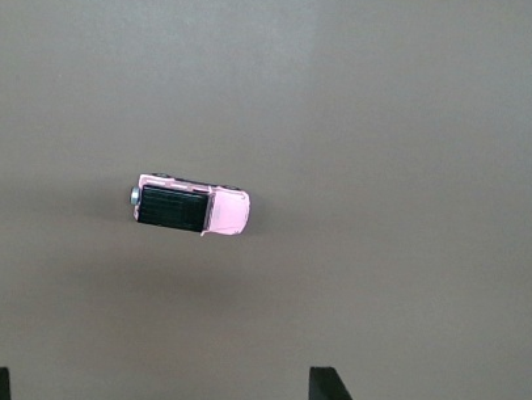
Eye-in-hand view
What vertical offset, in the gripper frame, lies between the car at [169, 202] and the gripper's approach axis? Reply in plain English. Aligning the fingers with the car at [169, 202], as seen in the wrist camera, takes a vertical move of 12 millimeters up.
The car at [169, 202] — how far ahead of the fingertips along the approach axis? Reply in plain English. In the pointing direction, the distance still to close between the jaws and the car at [169, 202] is 372 millimeters.
